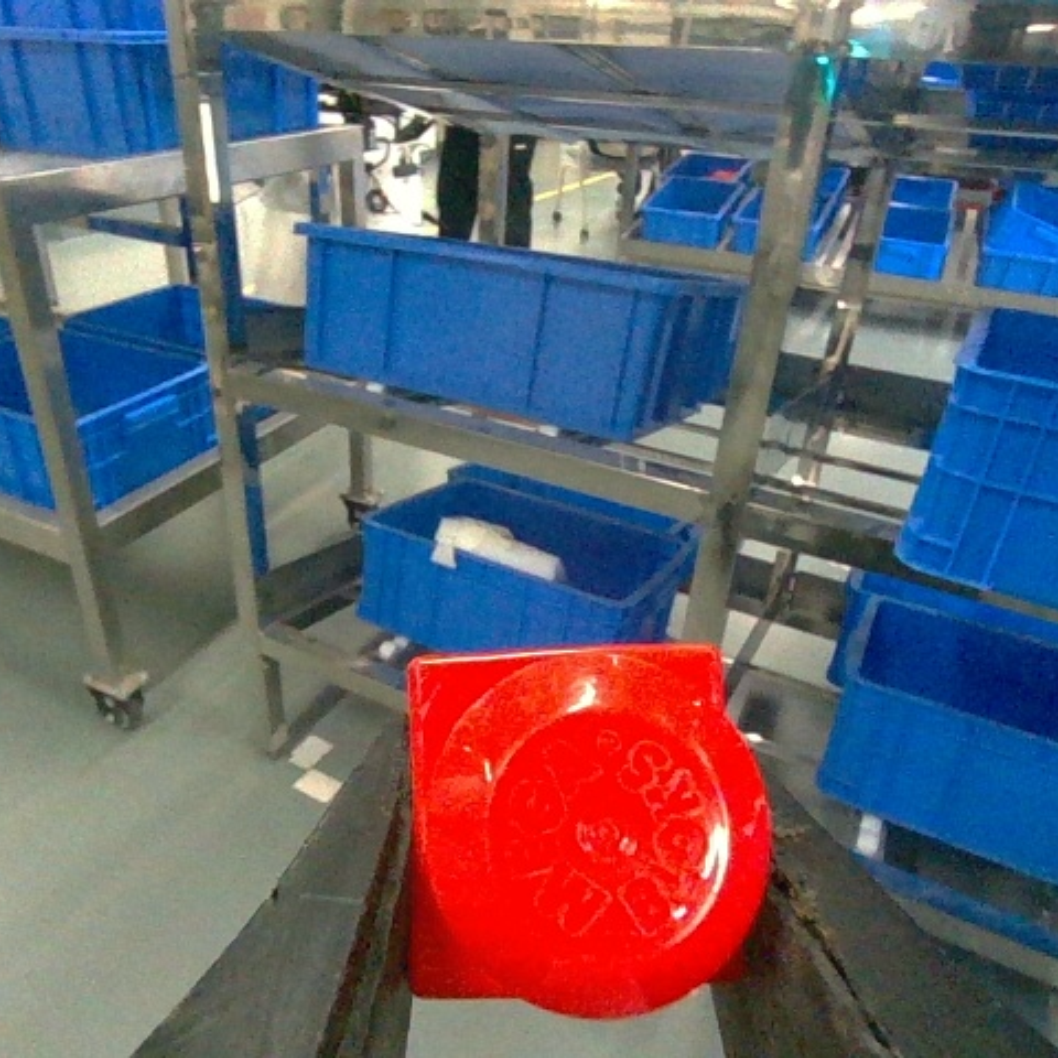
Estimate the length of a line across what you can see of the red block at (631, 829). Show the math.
Real size ≈ 2.9 cm
Edge pixels: (411, 829), (772, 829)
Size in the image = 772 - 411 = 361 px
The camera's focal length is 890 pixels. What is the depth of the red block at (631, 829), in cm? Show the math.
Depth = focal length × real size / size in the image = 890 × 2.9 / 361 = 7.1 cm
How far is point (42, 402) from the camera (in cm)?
121.3
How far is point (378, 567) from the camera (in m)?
1.314
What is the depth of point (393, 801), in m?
0.082
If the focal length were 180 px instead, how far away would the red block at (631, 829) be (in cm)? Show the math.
Depth = focal length × real size / size in the image = 180 × 2.9 / 361 = 1.4 cm
